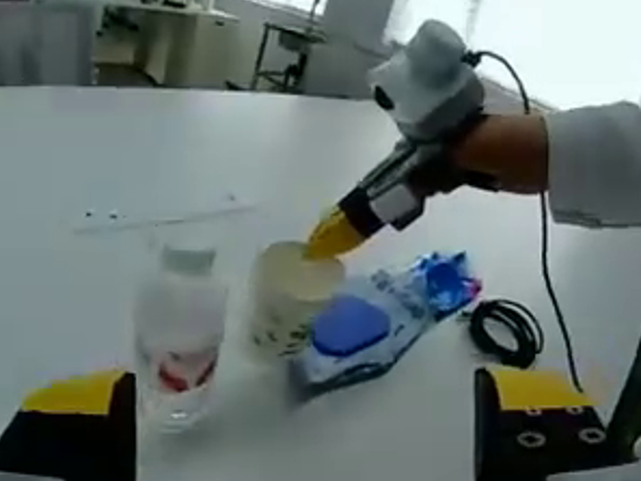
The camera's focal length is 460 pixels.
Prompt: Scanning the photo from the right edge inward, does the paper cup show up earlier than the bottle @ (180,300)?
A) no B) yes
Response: B

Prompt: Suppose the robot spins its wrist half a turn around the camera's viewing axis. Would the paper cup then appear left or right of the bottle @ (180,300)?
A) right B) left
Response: B

